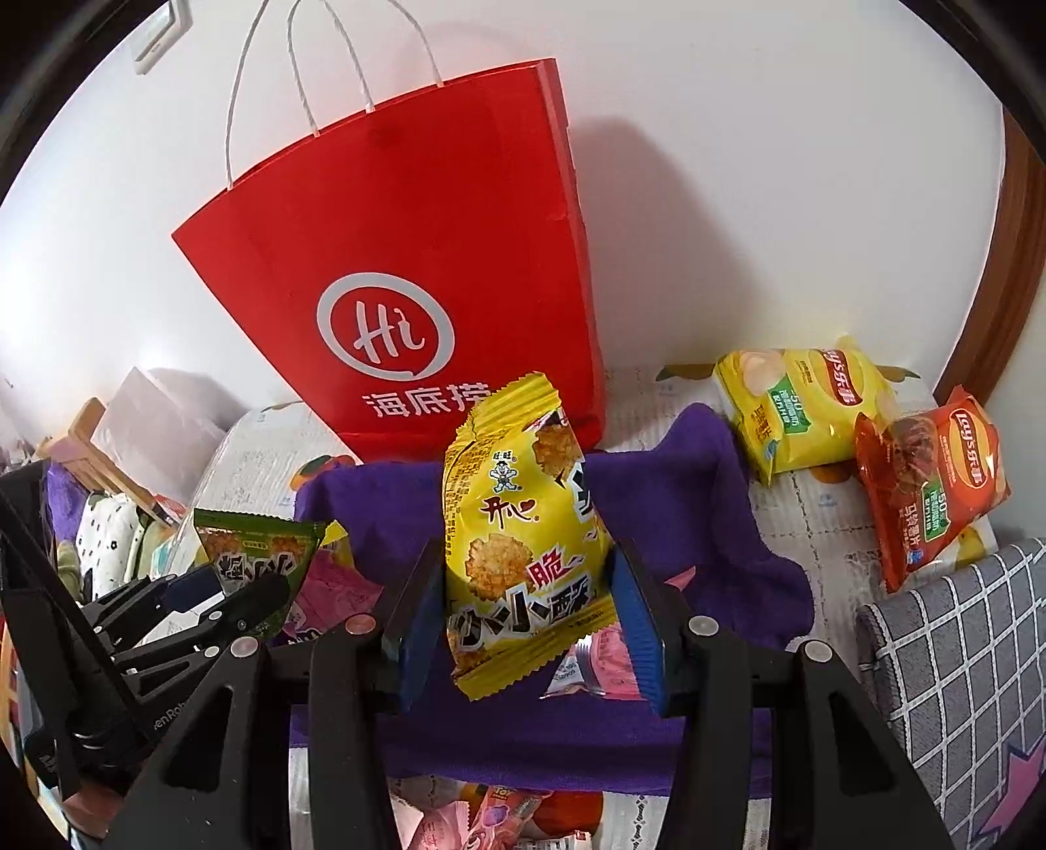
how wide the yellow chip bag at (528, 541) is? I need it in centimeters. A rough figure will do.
My estimate is 5 cm.
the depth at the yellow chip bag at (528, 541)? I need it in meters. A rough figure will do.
It's roughly 0.10 m from the lens.
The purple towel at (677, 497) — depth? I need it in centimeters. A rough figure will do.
Approximately 26 cm.
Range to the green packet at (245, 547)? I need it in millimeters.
It's 155 mm away.
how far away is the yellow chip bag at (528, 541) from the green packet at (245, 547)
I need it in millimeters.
150 mm
